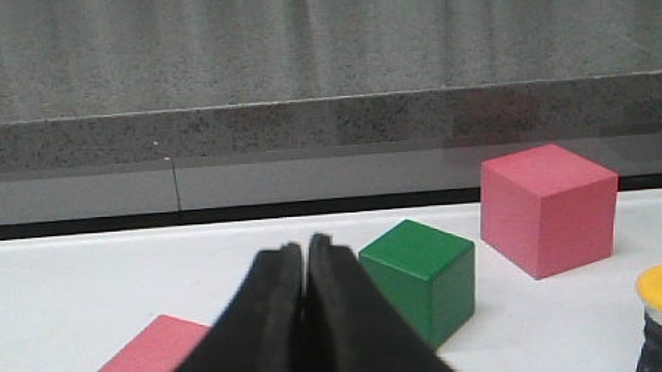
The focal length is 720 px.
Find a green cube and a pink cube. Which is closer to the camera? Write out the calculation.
Green cube: at (421, 266), depth ≈ 39.7 cm
Pink cube: at (548, 200), depth ≈ 44.3 cm
Compare the depths: 39.7 < 44.3
Closer to the camera: green cube
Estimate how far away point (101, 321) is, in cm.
46.0
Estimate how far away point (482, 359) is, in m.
0.399
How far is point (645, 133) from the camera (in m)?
0.545
